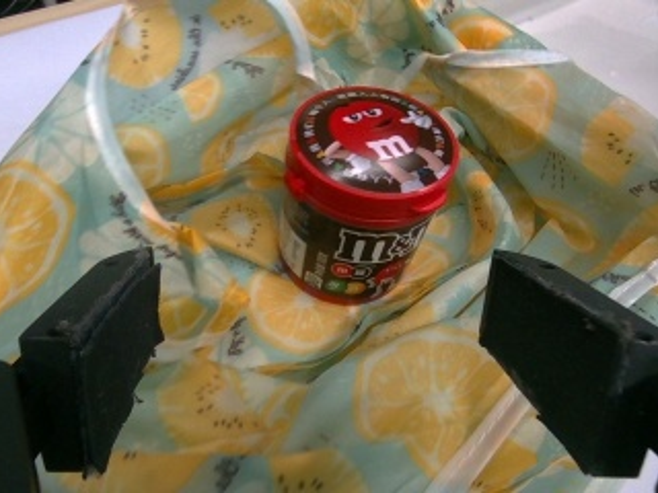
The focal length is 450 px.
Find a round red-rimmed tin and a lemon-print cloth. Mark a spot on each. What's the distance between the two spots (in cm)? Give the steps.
Round red-rimmed tin: at (373, 150), depth ≈ 15.9 cm
Lemon-print cloth: at (307, 395), depth ≈ 13.4 cm
Difference across the image ≈ 8.3 cm
Depth difference = 15.9 - 13.4 = 2.5 cm
Total distance = sqrt(difference across the image^2 + depth difference^2) = sqrt(8.3^2 + 2.5^2) = 8.7 cm
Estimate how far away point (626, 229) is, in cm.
17.8
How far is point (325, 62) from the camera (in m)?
0.203
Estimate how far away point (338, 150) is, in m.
0.159
